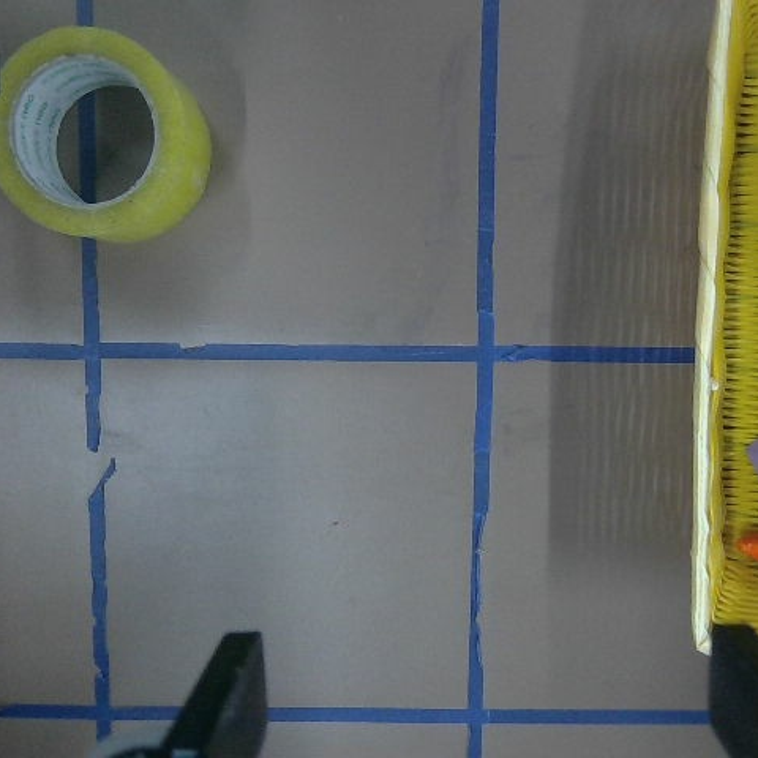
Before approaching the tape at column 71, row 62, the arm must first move 8 inches to the left and 8 inches up.
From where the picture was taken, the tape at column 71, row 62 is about 16 inches away.
